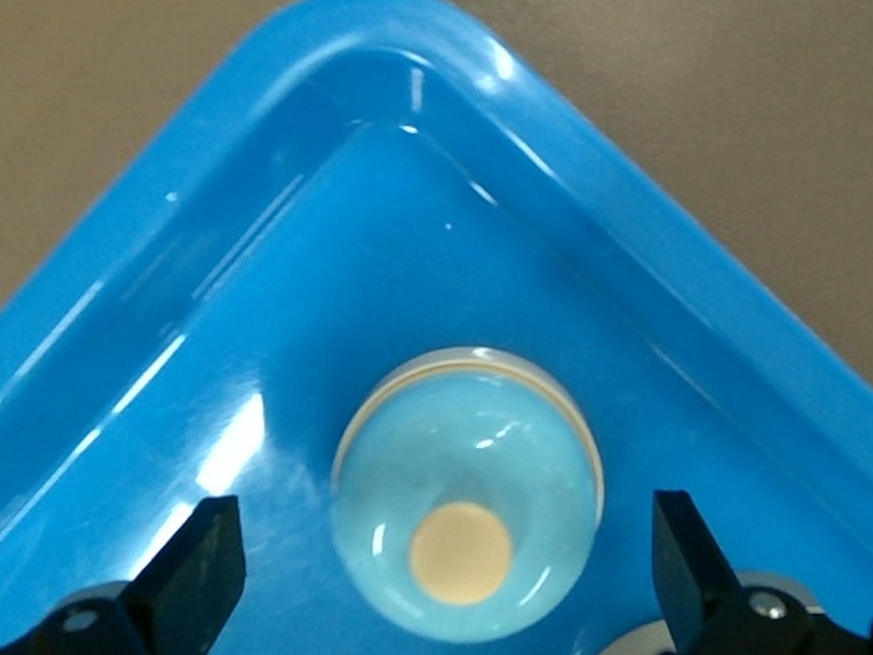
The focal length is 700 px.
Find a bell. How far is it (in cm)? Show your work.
Position in the image: (467, 510)
Edges: (333, 494), (602, 494)
Size in pixels = 602 - 333 = 269 px
Actual size: about 5.9 cm
Distance from the camera = focal length * actual size / size in pixels = 700 * 5.9 / 269 = 15.4 cm
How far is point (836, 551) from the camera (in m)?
0.178
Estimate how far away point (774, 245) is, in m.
0.178
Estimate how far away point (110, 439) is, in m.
0.175
